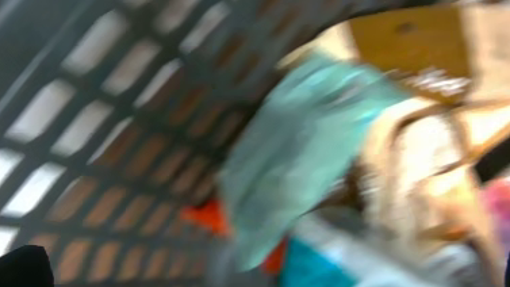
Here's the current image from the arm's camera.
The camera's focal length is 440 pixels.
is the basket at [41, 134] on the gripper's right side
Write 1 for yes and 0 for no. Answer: 0
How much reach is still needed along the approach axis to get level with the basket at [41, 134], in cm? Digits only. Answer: 9.1
